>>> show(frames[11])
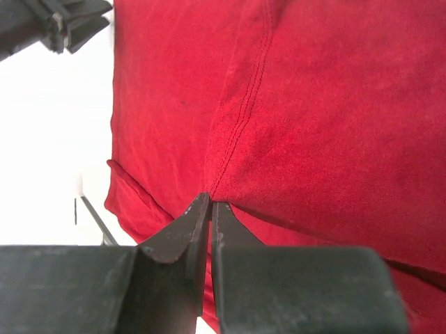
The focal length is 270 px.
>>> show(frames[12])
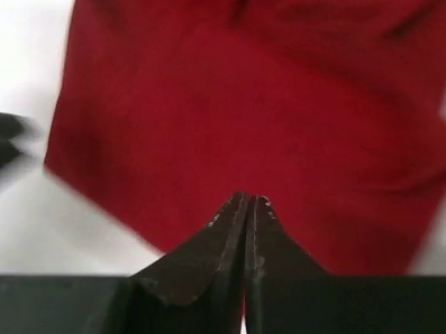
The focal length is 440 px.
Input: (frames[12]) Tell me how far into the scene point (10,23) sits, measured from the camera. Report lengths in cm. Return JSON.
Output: {"value_cm": 38.1}
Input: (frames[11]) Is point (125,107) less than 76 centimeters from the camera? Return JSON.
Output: {"value": true}
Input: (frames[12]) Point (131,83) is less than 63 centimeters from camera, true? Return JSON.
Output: {"value": true}
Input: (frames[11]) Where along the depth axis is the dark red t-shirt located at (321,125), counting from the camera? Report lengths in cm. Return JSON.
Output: {"value_cm": 18.7}
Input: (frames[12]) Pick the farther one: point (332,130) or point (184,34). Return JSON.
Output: {"value": "point (184,34)"}
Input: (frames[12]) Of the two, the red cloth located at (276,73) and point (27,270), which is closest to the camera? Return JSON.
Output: {"value": "red cloth located at (276,73)"}
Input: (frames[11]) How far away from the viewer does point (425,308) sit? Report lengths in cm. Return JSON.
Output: {"value_cm": 15.7}
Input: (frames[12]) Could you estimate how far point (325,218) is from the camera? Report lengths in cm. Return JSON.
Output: {"value_cm": 23.5}
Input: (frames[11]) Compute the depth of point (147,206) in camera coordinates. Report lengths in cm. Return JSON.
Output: {"value_cm": 40.4}
